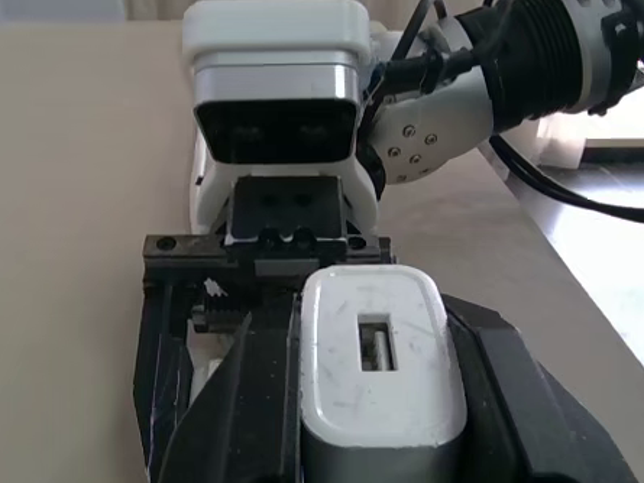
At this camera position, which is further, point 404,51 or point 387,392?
point 404,51

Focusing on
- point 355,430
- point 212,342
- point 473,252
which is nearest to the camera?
point 355,430

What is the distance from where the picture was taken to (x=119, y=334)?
0.748 feet

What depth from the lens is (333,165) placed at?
7.12 inches

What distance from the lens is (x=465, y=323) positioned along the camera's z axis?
86mm

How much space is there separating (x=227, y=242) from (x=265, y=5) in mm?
66

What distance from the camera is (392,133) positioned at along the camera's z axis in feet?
0.816

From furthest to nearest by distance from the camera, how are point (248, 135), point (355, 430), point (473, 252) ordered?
point (473, 252), point (248, 135), point (355, 430)

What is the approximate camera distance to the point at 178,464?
0.062 m

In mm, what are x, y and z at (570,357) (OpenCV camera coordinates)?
(100, 47, 228)

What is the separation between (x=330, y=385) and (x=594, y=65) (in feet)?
0.729

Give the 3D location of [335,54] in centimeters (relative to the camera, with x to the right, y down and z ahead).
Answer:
(0.3, -4.5, 13.8)

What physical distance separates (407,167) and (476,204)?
7.6 cm

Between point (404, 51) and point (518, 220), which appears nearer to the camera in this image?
point (404, 51)

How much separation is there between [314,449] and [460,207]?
0.267m

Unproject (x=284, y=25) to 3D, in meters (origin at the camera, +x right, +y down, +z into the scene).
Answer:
(-0.009, -0.051, 0.137)

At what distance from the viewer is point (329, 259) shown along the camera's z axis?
0.567 ft

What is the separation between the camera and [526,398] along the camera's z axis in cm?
6.9

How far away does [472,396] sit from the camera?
0.242ft

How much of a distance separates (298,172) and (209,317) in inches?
2.20

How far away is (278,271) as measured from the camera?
0.174 m

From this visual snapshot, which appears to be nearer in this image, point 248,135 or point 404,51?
point 248,135
